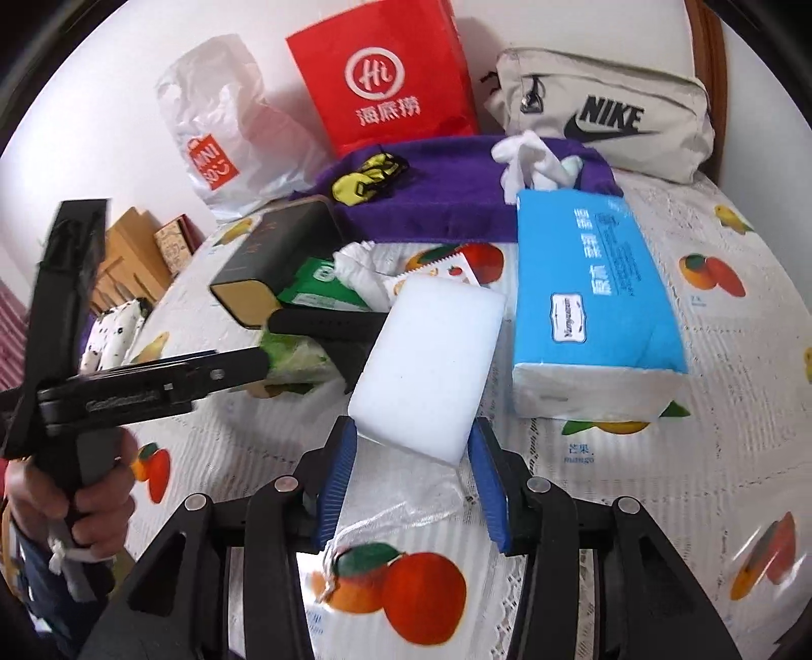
To grasp the white foam sponge, what opening width is needed? Report lengths in metres. -> 0.049 m
Tell me the distance from the camera to the white foam sponge. Report lengths in metres. -> 0.118 m
Let me check the distance from the grey Nike pouch @ [562, 104] to the blue tissue pack @ [599, 351]. Report lengths in metres. -> 0.375 m
